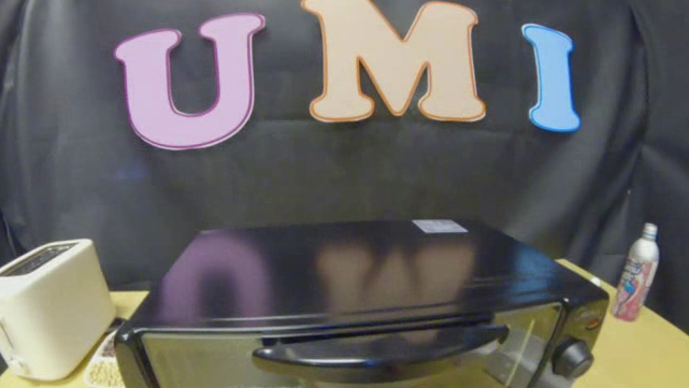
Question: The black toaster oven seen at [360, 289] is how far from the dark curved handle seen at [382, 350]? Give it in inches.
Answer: 2.3 inches.

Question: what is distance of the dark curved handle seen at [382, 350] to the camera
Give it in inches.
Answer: 5.9 inches.

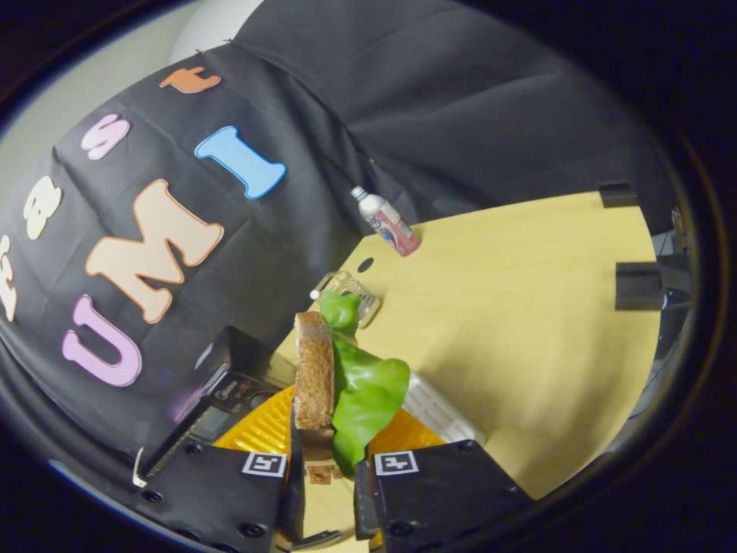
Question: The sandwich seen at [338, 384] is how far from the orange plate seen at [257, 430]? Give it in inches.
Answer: 1.7 inches.

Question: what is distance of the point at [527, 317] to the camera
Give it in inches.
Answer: 10.7 inches.

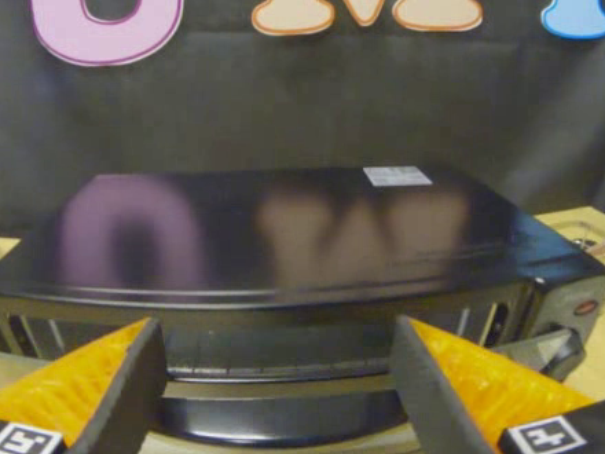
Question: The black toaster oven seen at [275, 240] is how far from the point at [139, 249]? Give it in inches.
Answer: 2.9 inches.

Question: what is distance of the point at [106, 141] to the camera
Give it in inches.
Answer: 24.8 inches.

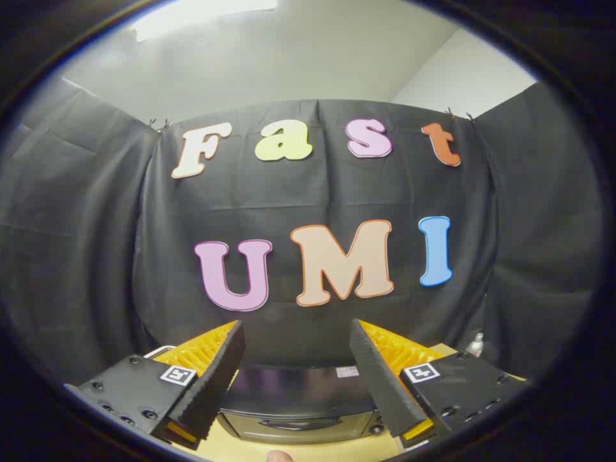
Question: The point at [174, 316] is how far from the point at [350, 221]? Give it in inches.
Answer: 32.5 inches.

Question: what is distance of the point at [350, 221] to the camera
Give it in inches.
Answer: 28.3 inches.

